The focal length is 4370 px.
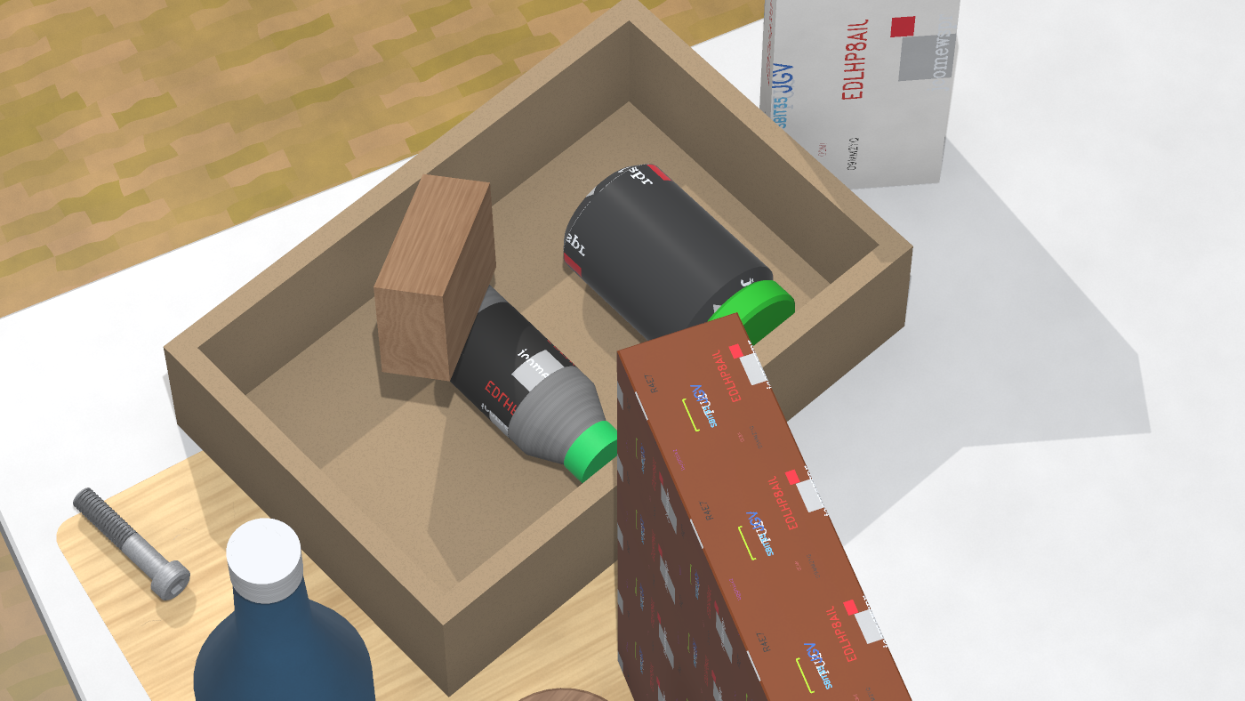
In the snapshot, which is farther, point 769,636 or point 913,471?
point 913,471

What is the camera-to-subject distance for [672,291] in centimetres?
209.3

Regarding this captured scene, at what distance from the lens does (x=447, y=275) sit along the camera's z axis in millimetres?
2035

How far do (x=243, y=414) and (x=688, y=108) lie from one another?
0.939ft

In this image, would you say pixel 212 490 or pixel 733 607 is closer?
pixel 733 607

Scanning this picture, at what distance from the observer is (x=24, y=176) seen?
3.061 metres

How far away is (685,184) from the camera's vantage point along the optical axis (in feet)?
7.200

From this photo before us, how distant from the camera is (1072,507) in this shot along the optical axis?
2.105 meters

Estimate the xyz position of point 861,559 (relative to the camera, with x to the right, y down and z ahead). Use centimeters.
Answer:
(11.4, 10.0, 209.1)

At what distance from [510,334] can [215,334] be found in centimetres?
14.1

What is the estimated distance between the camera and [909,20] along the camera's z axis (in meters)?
2.071

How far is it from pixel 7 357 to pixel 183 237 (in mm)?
891

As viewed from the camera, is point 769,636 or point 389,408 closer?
point 769,636

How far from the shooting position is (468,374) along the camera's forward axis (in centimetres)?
209.7

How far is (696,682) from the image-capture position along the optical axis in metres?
1.875

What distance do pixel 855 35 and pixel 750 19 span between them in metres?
1.054

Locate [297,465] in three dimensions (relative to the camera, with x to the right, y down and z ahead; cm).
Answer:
(-15.1, 5.4, 203.1)
